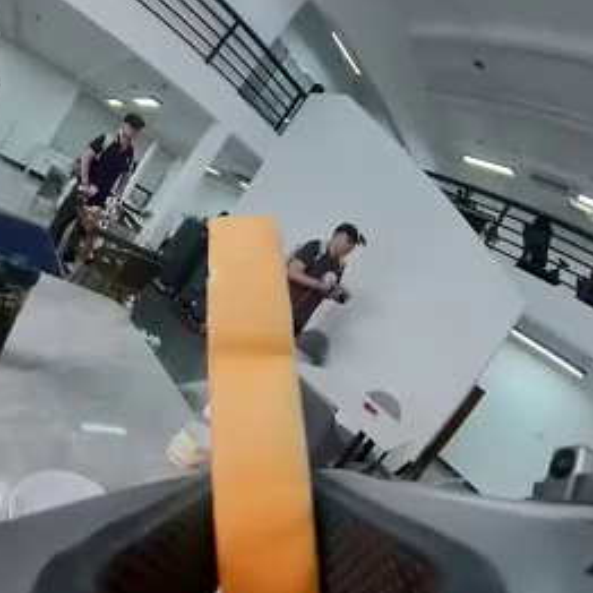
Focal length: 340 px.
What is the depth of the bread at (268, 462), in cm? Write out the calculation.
Actual span ≈ 2.8 cm
Edge pixels: (211, 467), (308, 460)
Span in the image = √((308 − 211)² + (467 − 460)²) = 97 px
Depth = focal length × actual span ÷ span in the image = 340 × 2.8 ÷ 97 = 9.8 cm
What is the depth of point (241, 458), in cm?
9.2
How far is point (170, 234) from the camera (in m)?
4.368
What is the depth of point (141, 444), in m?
0.585
